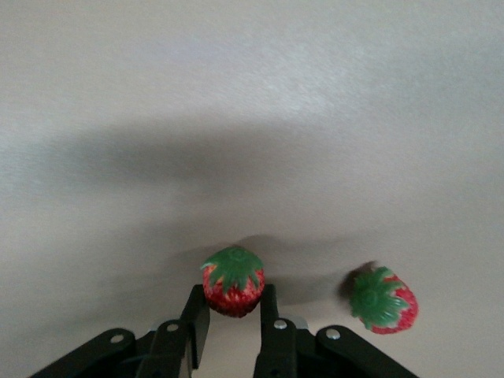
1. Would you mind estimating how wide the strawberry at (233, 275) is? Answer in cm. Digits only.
2.8
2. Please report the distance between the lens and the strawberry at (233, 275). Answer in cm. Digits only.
13.3
